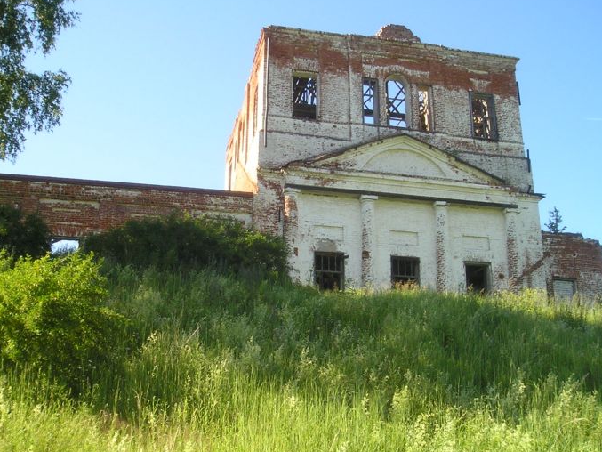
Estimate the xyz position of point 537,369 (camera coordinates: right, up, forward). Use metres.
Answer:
(3.34, -2.03, 8.87)

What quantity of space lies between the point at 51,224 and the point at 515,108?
18.5 metres

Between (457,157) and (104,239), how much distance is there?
13.5 m

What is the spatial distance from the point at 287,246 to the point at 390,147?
5696 mm

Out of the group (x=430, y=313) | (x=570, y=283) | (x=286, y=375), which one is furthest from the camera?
(x=570, y=283)

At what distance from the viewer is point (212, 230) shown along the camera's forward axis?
1772cm

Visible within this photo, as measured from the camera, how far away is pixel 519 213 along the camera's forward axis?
23719 mm

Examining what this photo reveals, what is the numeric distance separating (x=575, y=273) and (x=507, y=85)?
807 centimetres

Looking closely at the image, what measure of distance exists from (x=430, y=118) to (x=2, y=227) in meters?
16.4

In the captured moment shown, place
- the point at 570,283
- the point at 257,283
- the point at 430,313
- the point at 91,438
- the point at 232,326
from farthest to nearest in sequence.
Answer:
the point at 570,283, the point at 257,283, the point at 430,313, the point at 232,326, the point at 91,438

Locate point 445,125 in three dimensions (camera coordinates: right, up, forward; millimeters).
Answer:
(5669, 3949, 24656)

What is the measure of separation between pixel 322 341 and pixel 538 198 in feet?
56.5

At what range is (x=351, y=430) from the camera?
222 inches

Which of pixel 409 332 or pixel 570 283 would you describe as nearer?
pixel 409 332

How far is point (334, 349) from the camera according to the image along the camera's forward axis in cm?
924

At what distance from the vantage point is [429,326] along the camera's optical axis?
428 inches

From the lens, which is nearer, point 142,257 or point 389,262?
point 142,257

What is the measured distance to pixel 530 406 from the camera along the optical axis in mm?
7098

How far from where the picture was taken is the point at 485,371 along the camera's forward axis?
868 centimetres

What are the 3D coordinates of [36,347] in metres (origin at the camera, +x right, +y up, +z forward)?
(-3.06, -1.40, 6.99)

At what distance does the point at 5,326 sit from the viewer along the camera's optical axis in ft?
23.0

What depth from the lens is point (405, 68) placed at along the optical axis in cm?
2504

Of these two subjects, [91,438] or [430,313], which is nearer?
[91,438]
